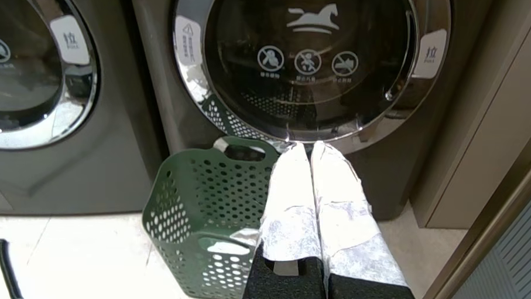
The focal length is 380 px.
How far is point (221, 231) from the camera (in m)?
1.09
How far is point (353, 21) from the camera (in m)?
0.69
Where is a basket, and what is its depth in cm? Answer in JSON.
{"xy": [207, 200], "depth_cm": 103.4}
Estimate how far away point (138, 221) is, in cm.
114.2
